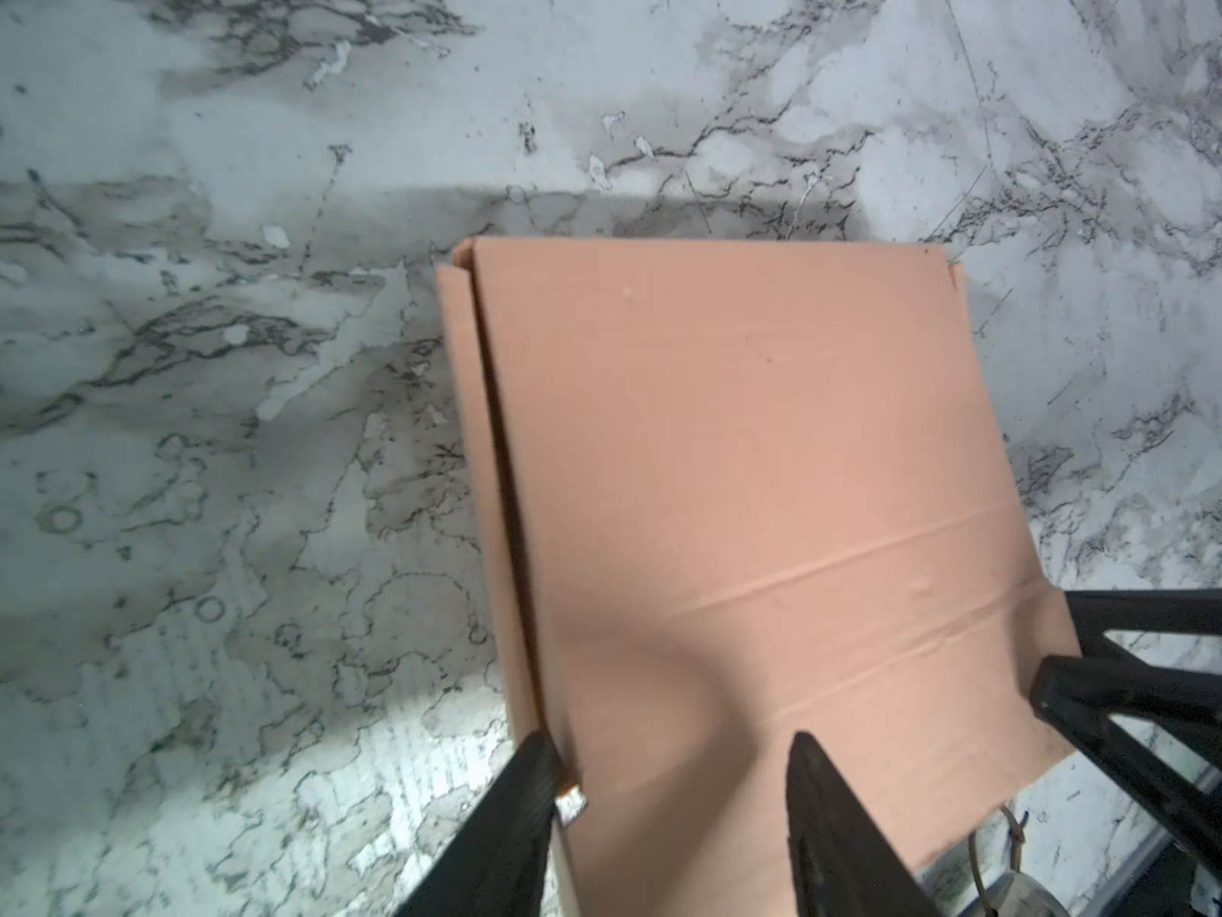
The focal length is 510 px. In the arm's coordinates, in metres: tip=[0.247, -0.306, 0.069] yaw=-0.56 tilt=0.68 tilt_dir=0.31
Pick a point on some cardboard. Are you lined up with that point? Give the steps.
Cardboard: pixel (761, 562)
Going straight down, the gripper lands at: (664, 757)
Offset right in the image ≈ 0.025 m
Offset up in the image ≈ 0.032 m
Image right, in the arm's axes = (cos(yaw), sin(yaw)) = (cos(-0.56), sin(-0.56)) = (0.847, -0.531)
Image up, in the arm's axes = (-sin(yaw), cos(yaw)) = (0.531, 0.847)
Move = offset right × image right + offset up × image up = 0.025 × (0.847, -0.531) + 0.032 × (0.531, 0.847) = (0.038, 0.014) m
Target = tip + move = (0.247, -0.306) + (0.038, 0.014) = (0.285, -0.292) m
Length of the move = √(0.038² + 0.014²) = 0.040 m
Lined up (within 0.02 m)? 0.040 ≥ 0.02, so no
